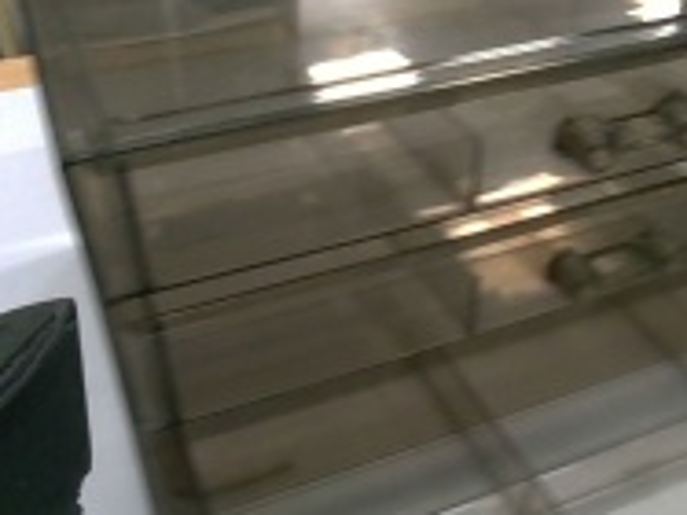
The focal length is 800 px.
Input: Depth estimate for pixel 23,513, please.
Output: 7.7 cm
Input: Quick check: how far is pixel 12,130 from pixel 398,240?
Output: 25.4 cm
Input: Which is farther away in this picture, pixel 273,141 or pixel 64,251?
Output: pixel 64,251
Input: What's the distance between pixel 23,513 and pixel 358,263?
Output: 10.5 cm
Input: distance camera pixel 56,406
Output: 8.4 cm
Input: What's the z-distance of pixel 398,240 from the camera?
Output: 17.4 cm
